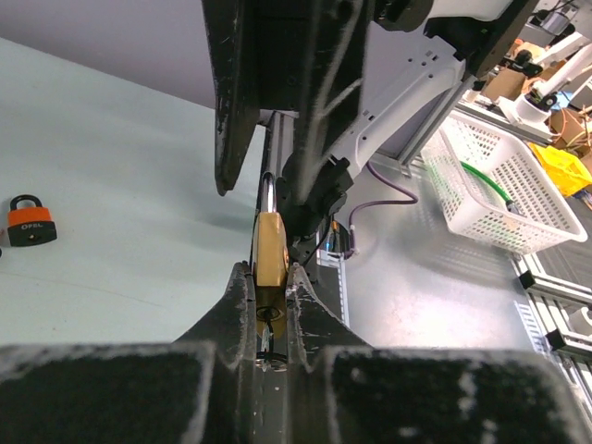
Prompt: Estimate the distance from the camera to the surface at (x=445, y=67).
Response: About 18.7 in

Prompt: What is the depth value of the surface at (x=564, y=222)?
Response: About 30.4 in

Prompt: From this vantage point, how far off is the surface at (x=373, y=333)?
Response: About 21.3 in

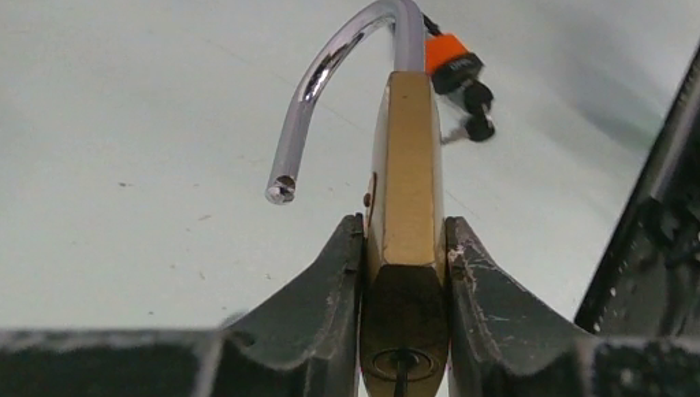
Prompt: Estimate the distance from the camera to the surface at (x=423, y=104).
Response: About 4.7 in

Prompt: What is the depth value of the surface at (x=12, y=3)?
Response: About 16.7 in

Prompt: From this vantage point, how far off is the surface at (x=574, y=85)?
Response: About 19.6 in

